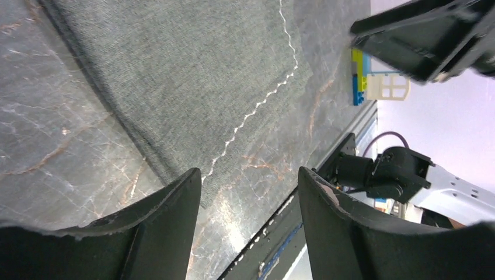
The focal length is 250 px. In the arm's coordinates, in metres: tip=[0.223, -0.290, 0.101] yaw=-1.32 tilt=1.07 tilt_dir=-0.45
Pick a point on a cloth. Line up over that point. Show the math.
Cloth: pixel (186, 60)
Where the gripper would land: (163, 153)
Offset right in the picture ≈ 0.023 m
Offset up in the picture ≈ 0.076 m
Picture right, in the arm's axes = (cos(yaw), sin(yaw)) = (cos(-1.32), sin(-1.32)) = (0.248, -0.969)
Picture up, in the arm's axes = (-sin(yaw), cos(yaw)) = (0.969, 0.248)
Move = offset right × picture right + offset up × picture up = 0.023 × (0.248, -0.969) + 0.076 × (0.969, 0.248) = (0.079, -0.003) m
Goal = tip + move = (0.223, -0.290) + (0.079, -0.003) = (0.302, -0.293) m
Distance to move = √(0.079² + (-0.003)²) = 0.079 m
Lined up to begin with (within 0.02 m)? 0.079 ≥ 0.02, so no
